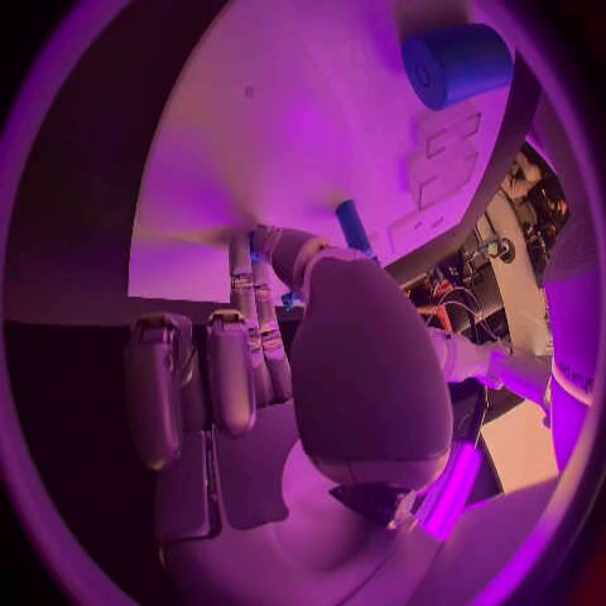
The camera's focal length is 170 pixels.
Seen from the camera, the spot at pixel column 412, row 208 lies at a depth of 170 mm.
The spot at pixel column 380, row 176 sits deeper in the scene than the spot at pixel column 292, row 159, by 27 mm.
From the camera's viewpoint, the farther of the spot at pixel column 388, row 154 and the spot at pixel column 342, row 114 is the spot at pixel column 388, row 154.
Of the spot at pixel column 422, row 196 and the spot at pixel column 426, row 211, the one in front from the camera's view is the spot at pixel column 422, row 196.
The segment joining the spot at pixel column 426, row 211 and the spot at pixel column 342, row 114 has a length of 164 mm.
